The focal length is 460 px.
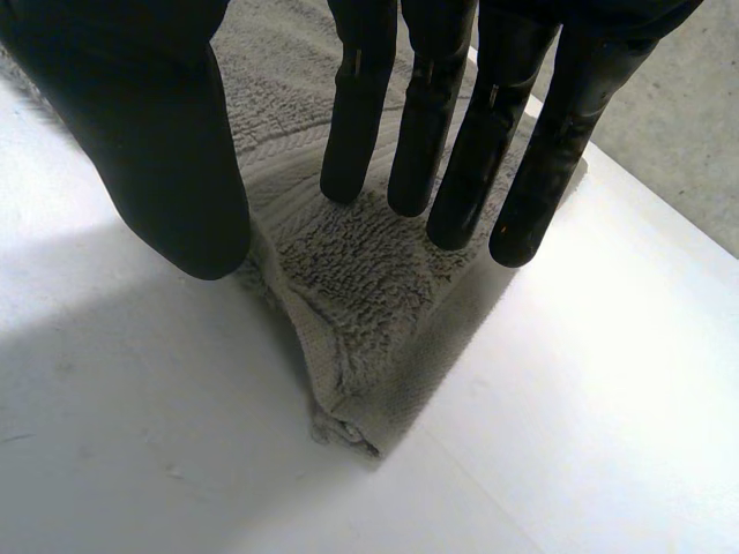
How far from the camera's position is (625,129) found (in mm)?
534

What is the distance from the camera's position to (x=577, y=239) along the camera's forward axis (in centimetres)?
41.5

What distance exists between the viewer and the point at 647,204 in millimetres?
512

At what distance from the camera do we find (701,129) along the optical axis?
495mm

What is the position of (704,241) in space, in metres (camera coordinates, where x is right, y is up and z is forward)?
(0.386, 0.036, 0.512)

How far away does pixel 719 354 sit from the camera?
1.298 feet

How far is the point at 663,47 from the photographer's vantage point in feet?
1.608

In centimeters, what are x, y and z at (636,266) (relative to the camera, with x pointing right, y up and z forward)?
(25.7, 0.7, 42.7)

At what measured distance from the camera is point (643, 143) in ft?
1.733

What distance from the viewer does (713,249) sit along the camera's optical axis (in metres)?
0.510

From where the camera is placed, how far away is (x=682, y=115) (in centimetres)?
50.0

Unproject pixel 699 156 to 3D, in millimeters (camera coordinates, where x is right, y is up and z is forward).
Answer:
(374, 131, 504)
